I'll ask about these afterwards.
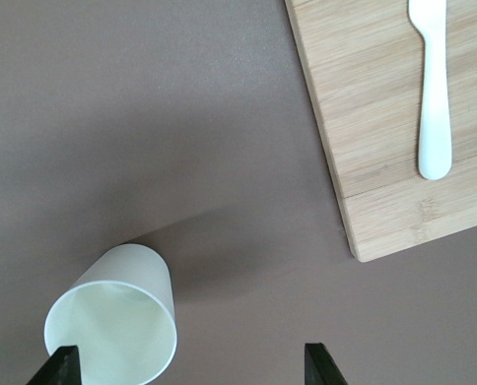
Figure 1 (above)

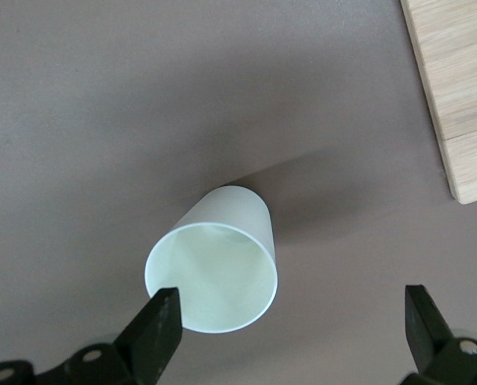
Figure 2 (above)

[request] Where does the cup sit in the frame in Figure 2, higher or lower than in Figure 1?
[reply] Higher
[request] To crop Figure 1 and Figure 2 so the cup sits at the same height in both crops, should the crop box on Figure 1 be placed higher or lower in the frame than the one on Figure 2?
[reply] Lower
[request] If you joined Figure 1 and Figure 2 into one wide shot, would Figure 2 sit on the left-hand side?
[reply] Yes
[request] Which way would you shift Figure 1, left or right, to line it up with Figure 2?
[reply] Right
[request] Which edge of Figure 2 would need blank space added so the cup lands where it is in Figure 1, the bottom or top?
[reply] Top
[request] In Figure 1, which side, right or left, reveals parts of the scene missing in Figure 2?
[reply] Right
